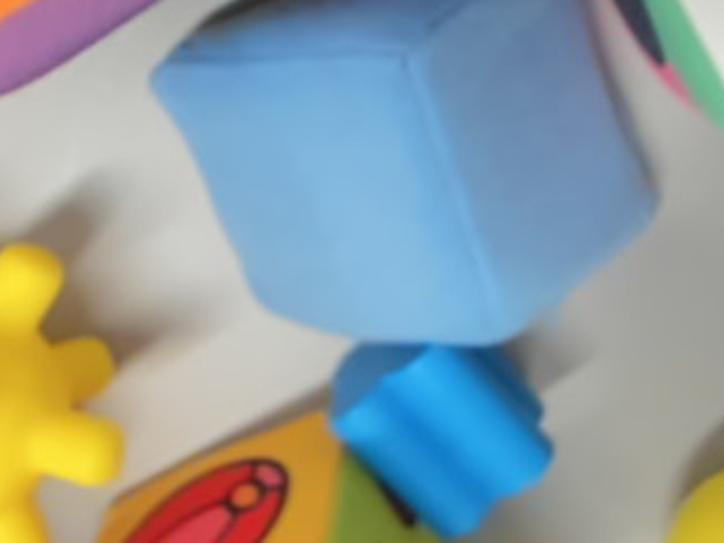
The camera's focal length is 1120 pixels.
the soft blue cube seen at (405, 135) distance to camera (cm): 21.3
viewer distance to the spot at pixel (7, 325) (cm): 25.0
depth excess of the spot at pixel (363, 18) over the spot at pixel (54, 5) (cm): 3.0
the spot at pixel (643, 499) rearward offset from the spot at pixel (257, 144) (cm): 6.2
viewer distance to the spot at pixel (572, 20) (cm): 23.3
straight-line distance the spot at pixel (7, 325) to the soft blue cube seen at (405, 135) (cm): 10.1
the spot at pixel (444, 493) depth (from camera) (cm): 25.5
